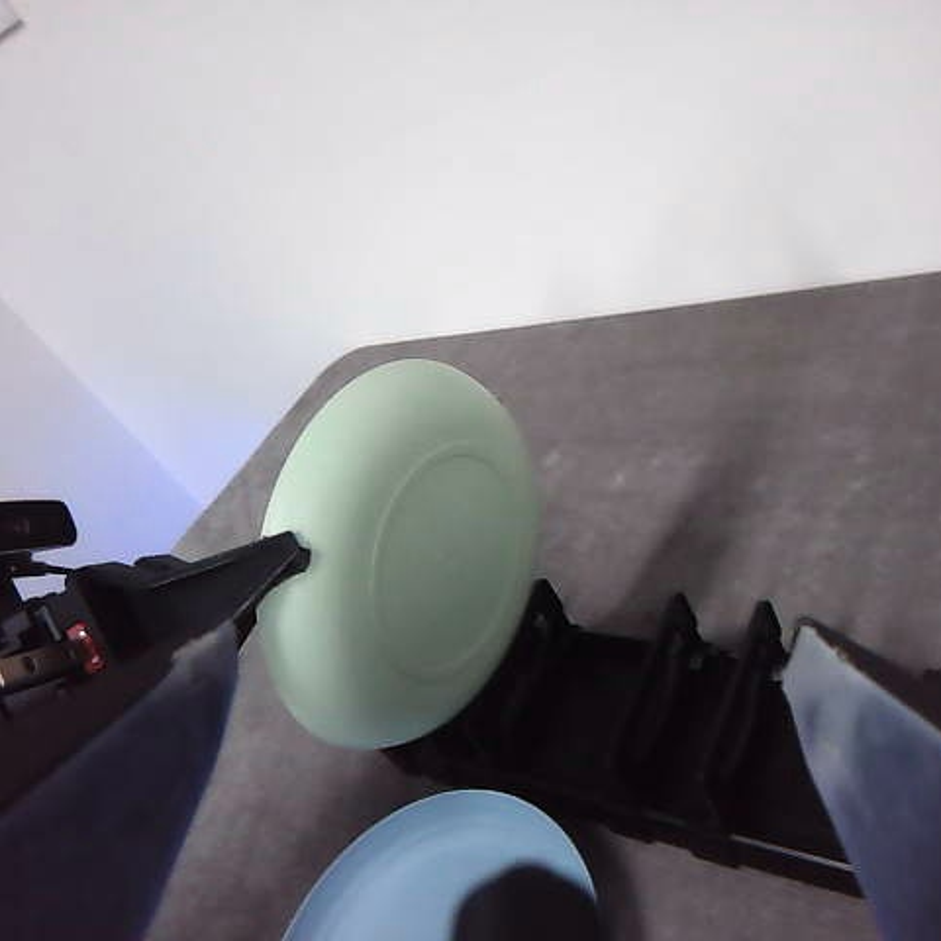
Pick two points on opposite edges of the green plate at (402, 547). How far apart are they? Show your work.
Actual size ≈ 19.4 cm
Edge pixels: (394, 746), (404, 360)
Size in pixels = √((404 − 394)² + (746 − 360)²) = 386 px
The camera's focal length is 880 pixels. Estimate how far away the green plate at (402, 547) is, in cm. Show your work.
Distance = focal length × actual size / size in pixels = 880 × 19.4 / 386 = 44.2 cm
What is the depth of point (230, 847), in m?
0.608
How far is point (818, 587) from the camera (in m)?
0.548
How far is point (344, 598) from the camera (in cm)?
39.4
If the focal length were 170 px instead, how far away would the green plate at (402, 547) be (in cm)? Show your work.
Distance = focal length × actual size / size in pixels = 170 × 19.4 / 386 = 8.5 cm
